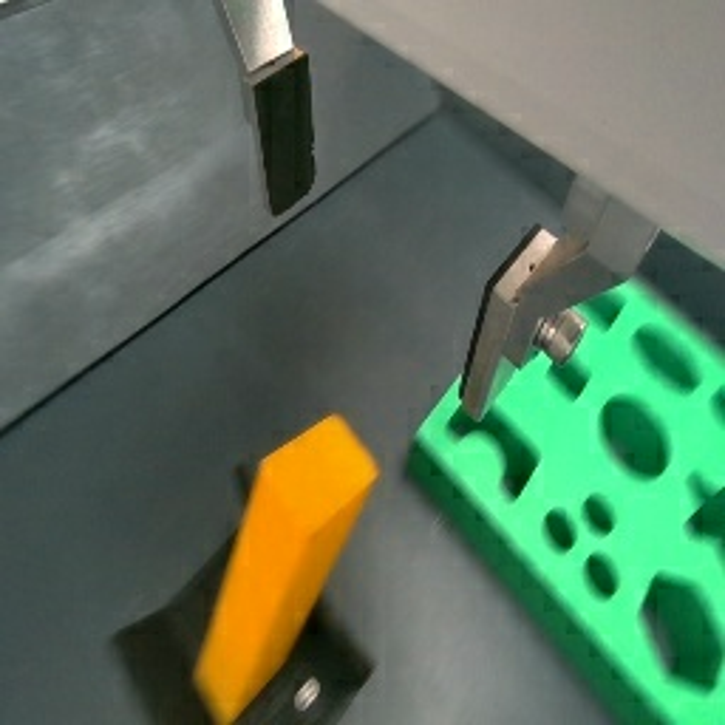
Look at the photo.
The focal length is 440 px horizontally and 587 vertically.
Q1. Which of the surface at (x=593, y=669) or the surface at (x=638, y=49) is the shorter distance from the camera?
A1. The surface at (x=638, y=49).

Q2. What's the distance to the surface at (x=514, y=383) from the camera position in cm? No need to be exact.
A2. 34 cm.

Q3. The surface at (x=403, y=647) further away than the surface at (x=295, y=528)? Reply YES or NO.
A3. YES.

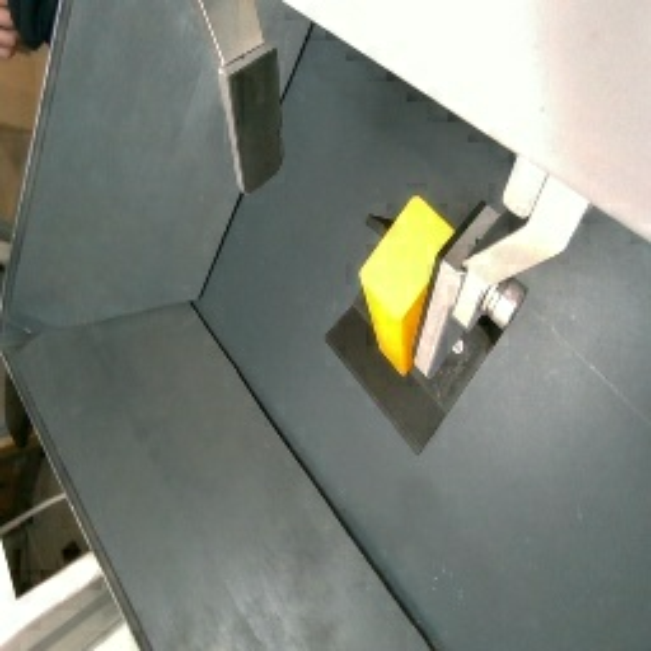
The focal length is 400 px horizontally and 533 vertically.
Q4. Which of the surface at (x=209, y=626) or the surface at (x=95, y=324) is the shorter distance from the camera?
A4. The surface at (x=209, y=626).

Q5. What's the distance to the surface at (x=347, y=44) from the camera position in cm? No need to be exact.
A5. 39 cm.

Q6. The surface at (x=286, y=563) further away than the surface at (x=520, y=466)? Reply YES or NO.
A6. YES.

